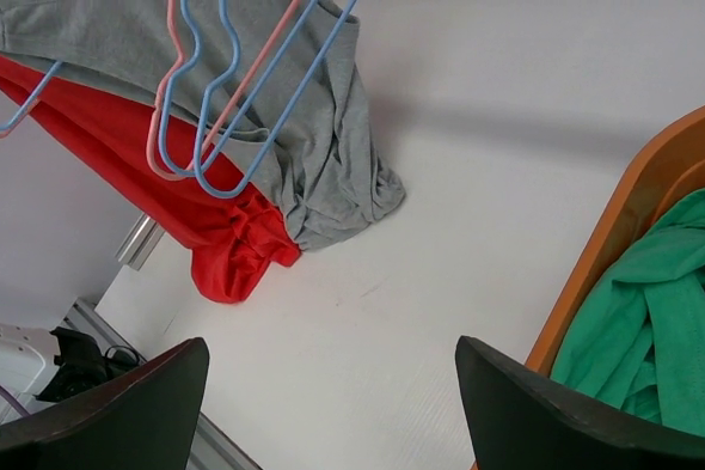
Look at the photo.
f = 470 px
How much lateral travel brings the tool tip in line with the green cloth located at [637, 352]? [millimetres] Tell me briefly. About 174 mm to the right.
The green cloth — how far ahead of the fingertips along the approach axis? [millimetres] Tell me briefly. 60 mm more.
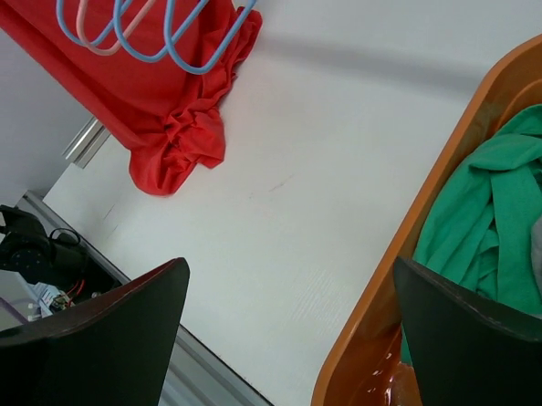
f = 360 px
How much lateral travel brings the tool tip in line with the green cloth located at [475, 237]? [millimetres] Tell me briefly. About 134 mm to the right.
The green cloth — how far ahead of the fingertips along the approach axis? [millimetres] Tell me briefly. 75 mm more.
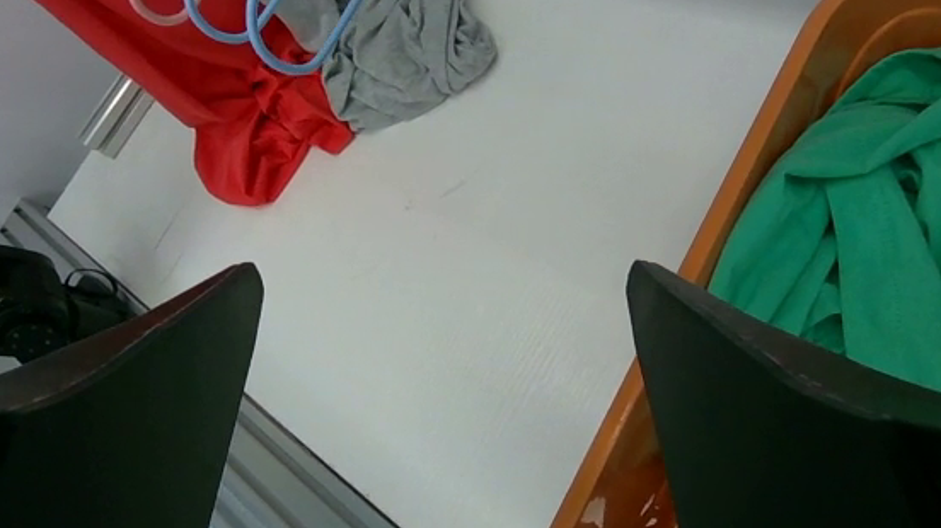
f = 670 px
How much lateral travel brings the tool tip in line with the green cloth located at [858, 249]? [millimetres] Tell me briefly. About 170 mm to the right.
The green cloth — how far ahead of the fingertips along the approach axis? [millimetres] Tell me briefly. 75 mm more.
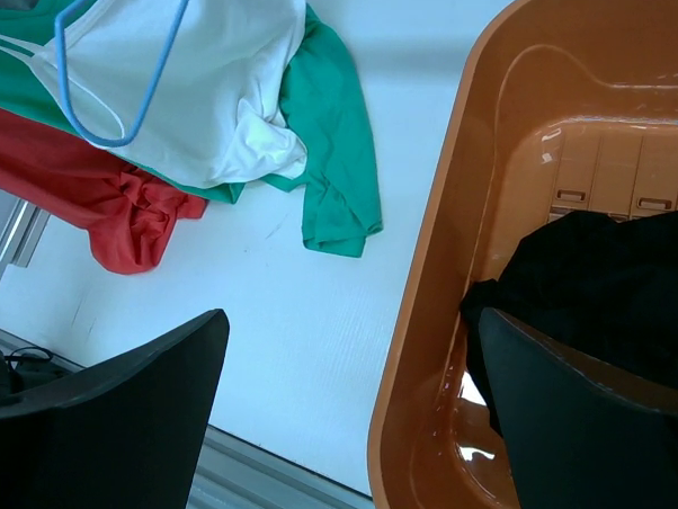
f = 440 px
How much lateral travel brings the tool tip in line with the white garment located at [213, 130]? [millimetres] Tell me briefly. About 156 mm to the left.
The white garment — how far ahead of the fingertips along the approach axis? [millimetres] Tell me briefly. 342 mm more.
